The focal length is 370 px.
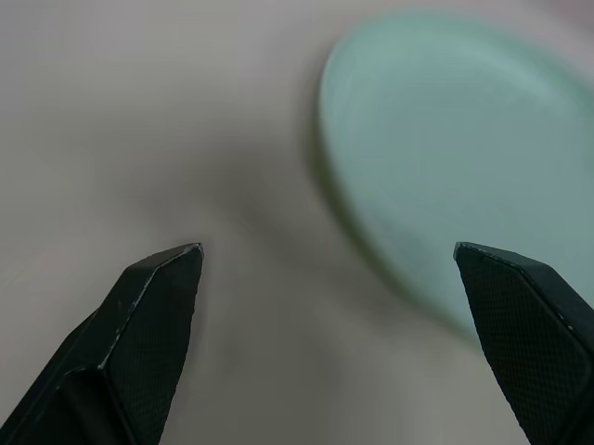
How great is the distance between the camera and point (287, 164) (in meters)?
0.143

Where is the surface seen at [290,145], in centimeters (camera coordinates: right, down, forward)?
(-0.3, -3.2, 14.7)

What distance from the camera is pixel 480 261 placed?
89 millimetres

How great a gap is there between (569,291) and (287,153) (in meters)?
0.103

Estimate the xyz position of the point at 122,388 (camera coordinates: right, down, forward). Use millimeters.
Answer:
(-29, 28, 60)

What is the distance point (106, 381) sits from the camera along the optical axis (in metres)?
0.057

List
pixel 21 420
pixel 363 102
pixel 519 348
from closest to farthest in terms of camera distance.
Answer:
pixel 21 420
pixel 519 348
pixel 363 102

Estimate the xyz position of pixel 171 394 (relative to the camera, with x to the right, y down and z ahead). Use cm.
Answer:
(-2.7, 3.7, 7.8)

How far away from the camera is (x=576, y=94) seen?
0.222m

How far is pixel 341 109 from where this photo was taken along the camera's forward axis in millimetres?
152

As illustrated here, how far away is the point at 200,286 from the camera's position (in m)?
0.111

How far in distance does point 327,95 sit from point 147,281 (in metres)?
0.111

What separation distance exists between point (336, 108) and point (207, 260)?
8.2 centimetres

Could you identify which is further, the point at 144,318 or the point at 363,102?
the point at 363,102

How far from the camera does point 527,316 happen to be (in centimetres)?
7.2

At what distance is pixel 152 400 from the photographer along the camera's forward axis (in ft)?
0.228

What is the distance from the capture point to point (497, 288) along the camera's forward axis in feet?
0.270

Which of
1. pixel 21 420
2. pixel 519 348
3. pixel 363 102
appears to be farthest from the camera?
pixel 363 102

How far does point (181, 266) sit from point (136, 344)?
1.01 inches

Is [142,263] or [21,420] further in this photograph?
[142,263]

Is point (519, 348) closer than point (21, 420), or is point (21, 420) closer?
point (21, 420)

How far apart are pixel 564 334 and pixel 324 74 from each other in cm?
13.0
